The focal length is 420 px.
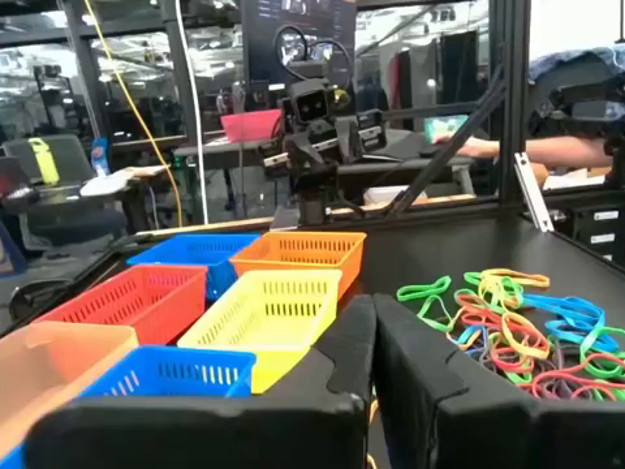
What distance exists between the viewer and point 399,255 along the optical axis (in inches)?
24.38

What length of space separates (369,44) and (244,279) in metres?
3.439

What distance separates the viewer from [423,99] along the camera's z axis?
355.0 cm

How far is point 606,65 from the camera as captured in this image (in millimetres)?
1172

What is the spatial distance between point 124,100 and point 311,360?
389.1cm

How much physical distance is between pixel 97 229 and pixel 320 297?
2876 mm

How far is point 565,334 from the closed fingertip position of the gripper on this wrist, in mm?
346

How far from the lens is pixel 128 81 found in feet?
11.361

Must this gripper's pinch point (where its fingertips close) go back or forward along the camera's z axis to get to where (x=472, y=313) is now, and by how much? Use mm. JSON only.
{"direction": "forward", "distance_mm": 325}

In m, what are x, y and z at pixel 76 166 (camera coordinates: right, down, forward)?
(-1.428, -0.414, 2.626)

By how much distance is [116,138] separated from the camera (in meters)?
3.481

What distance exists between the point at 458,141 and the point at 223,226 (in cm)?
47.0

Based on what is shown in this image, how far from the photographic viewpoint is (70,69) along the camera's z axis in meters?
3.446

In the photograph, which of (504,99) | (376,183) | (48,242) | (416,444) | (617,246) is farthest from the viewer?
(48,242)

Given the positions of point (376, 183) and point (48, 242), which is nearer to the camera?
point (376, 183)

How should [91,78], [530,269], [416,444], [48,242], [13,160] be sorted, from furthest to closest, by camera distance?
[91,78], [48,242], [13,160], [530,269], [416,444]

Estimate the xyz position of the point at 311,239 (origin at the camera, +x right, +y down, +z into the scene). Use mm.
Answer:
(0, 7, 594)

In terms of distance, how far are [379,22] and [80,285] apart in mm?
3412

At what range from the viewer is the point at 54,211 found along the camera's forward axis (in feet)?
6.521

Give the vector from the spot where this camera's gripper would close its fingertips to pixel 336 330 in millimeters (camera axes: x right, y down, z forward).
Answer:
(-12, -2, -27)

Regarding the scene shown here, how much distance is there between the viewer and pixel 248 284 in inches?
18.68

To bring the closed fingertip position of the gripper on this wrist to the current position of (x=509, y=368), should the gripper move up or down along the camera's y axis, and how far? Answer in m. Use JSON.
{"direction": "down", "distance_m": 0.089}

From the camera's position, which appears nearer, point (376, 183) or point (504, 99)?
point (504, 99)

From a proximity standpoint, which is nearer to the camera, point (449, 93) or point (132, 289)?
point (132, 289)

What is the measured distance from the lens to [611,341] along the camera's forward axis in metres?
0.355

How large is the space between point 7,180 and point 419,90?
9.679ft

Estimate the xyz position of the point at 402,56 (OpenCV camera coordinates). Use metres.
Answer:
(0.758, -1.480, 3.479)
